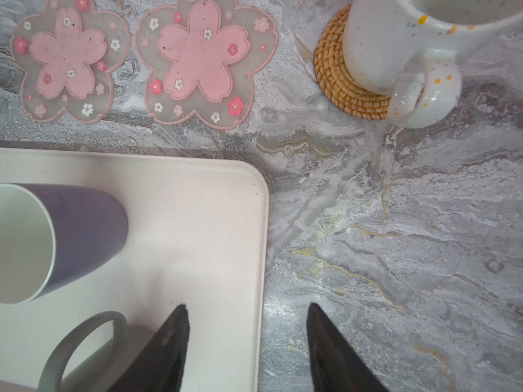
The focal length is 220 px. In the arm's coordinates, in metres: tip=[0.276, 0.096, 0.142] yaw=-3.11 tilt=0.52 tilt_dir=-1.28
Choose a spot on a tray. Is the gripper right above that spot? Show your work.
Tray: pixel (190, 257)
Spot straight below the gripper: (262, 250)
Gap right in the image ≈ -0.075 m
Gap up in the image ≈ -0.011 m
Image right, in the arm's axes = (cos(yaw), sin(yaw)) = (cos(-3.11), sin(-3.11)) = (-1.000, -0.032)
Image up, in the arm's axes = (-sin(yaw), cos(yaw)) = (0.032, -1.000)
Move = gap right * image right + gap up * image up = -0.075 * (-1.000, -0.032) + (-0.011) * (0.032, -1.000) = (0.075, 0.013) m
Target = tip + move = (0.276, 0.096) + (0.075, 0.013) = (0.351, 0.109) m
Length of the move = sqrt(0.075^2 + 0.013^2) = 0.076 m
Lined up (within 0.02 m)? 0.076 >= 0.02, so no
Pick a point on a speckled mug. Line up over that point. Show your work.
Speckled mug: pixel (406, 40)
Spot straight below the gripper: (262, 250)
Gap right in the image ≈ 0.089 m
Gap up in the image ≈ 0.131 m
Image right, in the arm's axes = (cos(yaw), sin(yaw)) = (cos(-3.11), sin(-3.11)) = (-1.000, -0.032)
Image up, in the arm's axes = (-sin(yaw), cos(yaw)) = (0.032, -1.000)
Move = gap right * image right + gap up * image up = 0.089 * (-1.000, -0.032) + 0.131 * (0.032, -1.000) = (-0.085, -0.134) m
Target = tip + move = (0.276, 0.096) + (-0.085, -0.134) = (0.191, -0.038) m
Length of the move = sqrt((-0.085)^2 + (-0.134)^2) = 0.159 m
Lined up already (within 0.02 m)? 0.159 >= 0.02, so no
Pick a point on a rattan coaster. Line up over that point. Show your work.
Rattan coaster: pixel (356, 101)
Spot straight below the gripper: (262, 250)
Gap right in the image ≈ 0.089 m
Gap up in the image ≈ 0.131 m
Image right, in the arm's axes = (cos(yaw), sin(yaw)) = (cos(-3.11), sin(-3.11)) = (-1.000, -0.032)
Image up, in the arm's axes = (-sin(yaw), cos(yaw)) = (0.032, -1.000)
Move = gap right * image right + gap up * image up = 0.089 * (-1.000, -0.032) + 0.131 * (0.032, -1.000) = (-0.085, -0.134) m
Target = tip + move = (0.276, 0.096) + (-0.085, -0.134) = (0.191, -0.038) m
Length of the move = sqrt((-0.085)^2 + (-0.134)^2) = 0.159 m
Lined up already (within 0.02 m)? 0.159 >= 0.02, so no
